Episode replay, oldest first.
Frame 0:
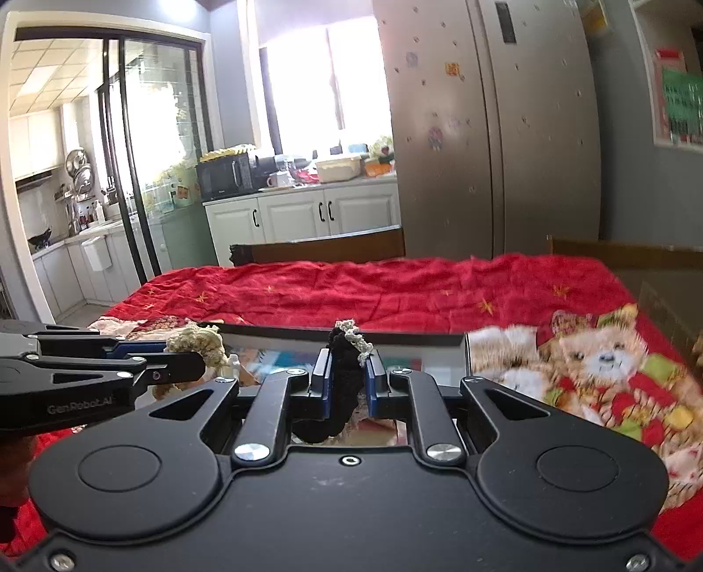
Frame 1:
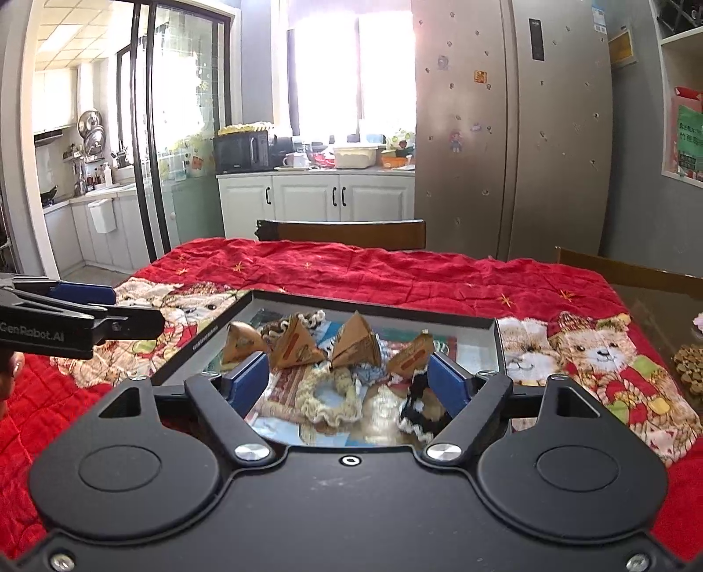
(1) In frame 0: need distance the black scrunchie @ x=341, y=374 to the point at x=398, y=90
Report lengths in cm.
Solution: 133.1
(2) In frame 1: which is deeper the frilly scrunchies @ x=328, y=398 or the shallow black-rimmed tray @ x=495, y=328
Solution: shallow black-rimmed tray
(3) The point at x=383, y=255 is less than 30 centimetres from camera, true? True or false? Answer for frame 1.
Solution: False.
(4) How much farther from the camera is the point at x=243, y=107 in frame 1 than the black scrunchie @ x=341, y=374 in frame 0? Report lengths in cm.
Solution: 209.7
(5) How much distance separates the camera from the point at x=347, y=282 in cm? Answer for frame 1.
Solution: 53.4
